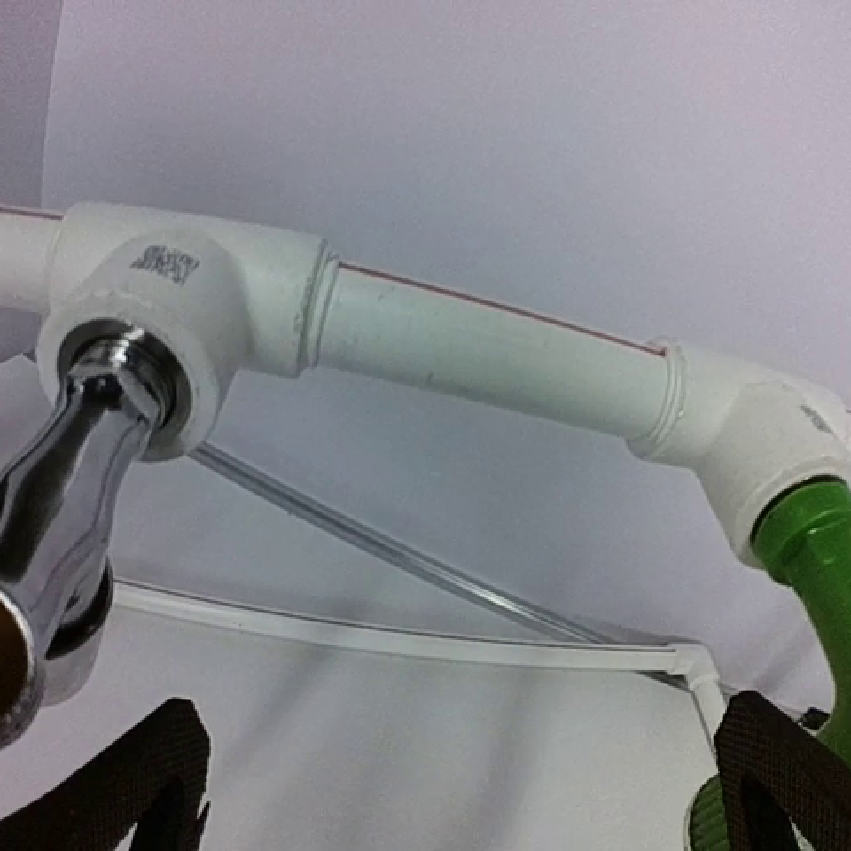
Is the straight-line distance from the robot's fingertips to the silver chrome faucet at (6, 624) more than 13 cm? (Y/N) N
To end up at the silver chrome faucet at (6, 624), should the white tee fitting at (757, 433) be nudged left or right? left
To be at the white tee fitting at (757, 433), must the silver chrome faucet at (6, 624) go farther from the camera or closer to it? farther
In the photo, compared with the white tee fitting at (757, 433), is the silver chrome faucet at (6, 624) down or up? down
